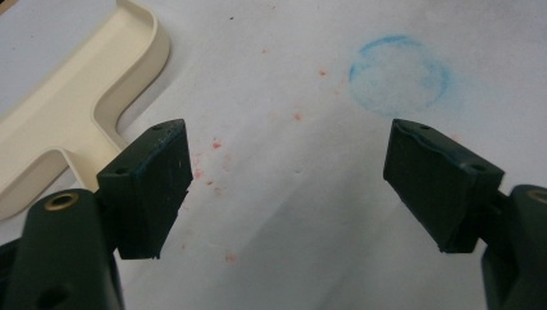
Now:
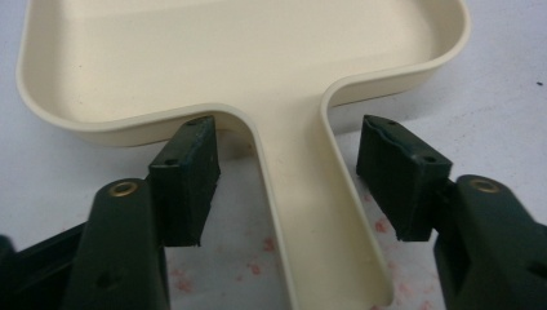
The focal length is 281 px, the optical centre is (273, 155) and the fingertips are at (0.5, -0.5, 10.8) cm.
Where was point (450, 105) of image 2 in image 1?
[188, 60]
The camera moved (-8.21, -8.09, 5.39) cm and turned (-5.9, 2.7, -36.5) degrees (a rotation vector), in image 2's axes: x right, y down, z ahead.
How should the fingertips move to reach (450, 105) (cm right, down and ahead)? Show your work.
In image 1: (188, 60)
Lens distortion: small
Without the rotation = (188, 60) rotated by (5.9, -2.7, 36.5) degrees = (257, -12)
Shift in x = 257 - 450 = -193 px
Pixels from centre = 257 - 273 = -16 px
Depth = (focal length * move right - pixels from centre * move ahead) / shift = (281 * (-8.21) - (-16) * 5.39) / (-193) = (-2307.01 - (-86.24)) / (-193) = -2220.77 / (-193) = 11.5 cm
Right of the camera = (x - centre x) * depth / focal length = (450 - 273) * 11.5 / 281 = 7.2 cm
Down from the camera = (y - centre y) * depth / focal length = (105 - 155) * 11.5 / 281 = -2.0 cm
From the fingertips = (right, down, depth) - fingertips = (7.2, -2.0, 11.5) - (0.5, -0.5, 10.8) = (6.7, -1.5, 0.7) cm
Is that point where the fingertips would close? no
